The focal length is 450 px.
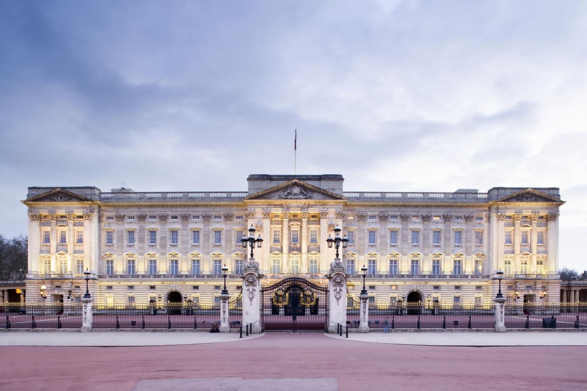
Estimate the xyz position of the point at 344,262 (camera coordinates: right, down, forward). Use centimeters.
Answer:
(695, 924, 6162)

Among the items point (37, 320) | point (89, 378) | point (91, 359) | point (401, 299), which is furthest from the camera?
point (401, 299)

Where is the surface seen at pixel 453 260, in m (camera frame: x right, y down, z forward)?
(22.26, 8.98, 62.44)

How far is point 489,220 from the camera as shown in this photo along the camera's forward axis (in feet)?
205

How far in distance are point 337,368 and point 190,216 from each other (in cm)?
4733

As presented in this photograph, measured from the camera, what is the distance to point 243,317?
106ft

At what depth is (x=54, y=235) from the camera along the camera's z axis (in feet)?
202

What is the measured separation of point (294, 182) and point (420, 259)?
20.5 m

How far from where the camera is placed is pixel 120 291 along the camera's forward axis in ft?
202

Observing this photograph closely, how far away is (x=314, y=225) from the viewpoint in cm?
6175

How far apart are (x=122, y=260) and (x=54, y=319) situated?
17720mm

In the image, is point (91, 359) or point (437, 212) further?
point (437, 212)

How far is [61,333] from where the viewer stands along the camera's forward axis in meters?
32.8

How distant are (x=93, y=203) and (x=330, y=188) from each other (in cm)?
3248

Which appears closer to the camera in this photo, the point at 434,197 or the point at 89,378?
the point at 89,378

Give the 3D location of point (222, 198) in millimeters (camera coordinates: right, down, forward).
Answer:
(-9937, 450, 63062)

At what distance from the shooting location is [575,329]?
1325 inches

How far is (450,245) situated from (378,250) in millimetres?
10120

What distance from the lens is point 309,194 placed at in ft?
201

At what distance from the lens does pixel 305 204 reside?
201 ft

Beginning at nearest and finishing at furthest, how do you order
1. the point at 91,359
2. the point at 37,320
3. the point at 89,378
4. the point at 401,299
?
the point at 89,378 → the point at 91,359 → the point at 37,320 → the point at 401,299

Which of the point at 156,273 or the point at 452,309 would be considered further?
the point at 156,273

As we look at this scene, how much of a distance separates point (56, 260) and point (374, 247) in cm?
4372
